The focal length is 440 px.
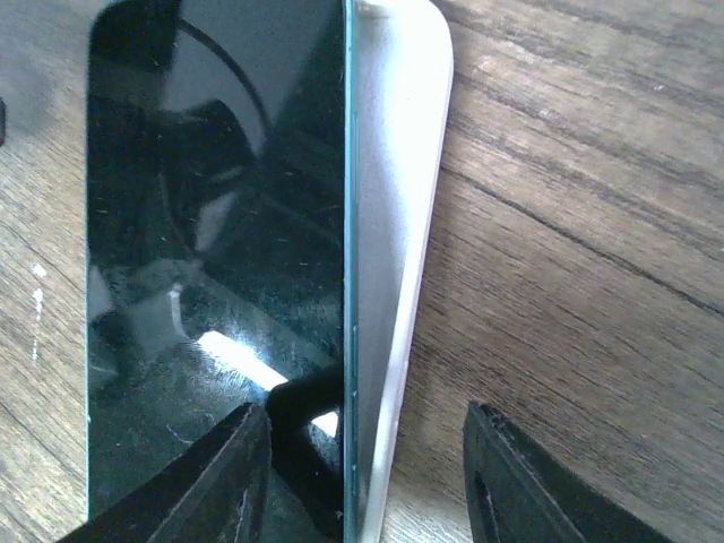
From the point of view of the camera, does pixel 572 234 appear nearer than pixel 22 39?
Yes

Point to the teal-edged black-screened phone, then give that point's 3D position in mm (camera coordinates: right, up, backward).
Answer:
(215, 204), at (-33, 16, -102)

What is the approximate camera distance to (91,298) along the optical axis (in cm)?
11.1

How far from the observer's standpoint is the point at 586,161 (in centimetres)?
9.7

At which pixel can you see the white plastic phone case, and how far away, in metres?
(398, 170), 0.108 metres

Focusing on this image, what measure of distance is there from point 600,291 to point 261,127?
0.273 ft

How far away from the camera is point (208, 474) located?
6.5 centimetres

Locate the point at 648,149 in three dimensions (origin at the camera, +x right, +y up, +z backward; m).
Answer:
(0.062, 0.026, -0.094)

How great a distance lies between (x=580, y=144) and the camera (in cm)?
9.7

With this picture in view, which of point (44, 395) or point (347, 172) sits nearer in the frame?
point (347, 172)

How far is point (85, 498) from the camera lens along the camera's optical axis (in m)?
0.139

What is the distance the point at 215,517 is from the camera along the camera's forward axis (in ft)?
0.222

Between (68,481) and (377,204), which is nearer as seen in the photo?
(377,204)

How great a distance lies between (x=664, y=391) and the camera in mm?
93

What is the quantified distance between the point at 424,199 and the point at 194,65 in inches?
2.47

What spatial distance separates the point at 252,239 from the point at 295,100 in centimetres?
3.2

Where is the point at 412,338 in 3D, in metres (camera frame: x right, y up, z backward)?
(0.013, -0.017, -0.108)

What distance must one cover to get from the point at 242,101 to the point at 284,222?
0.097 feet

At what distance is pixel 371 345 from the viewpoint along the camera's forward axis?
110 millimetres
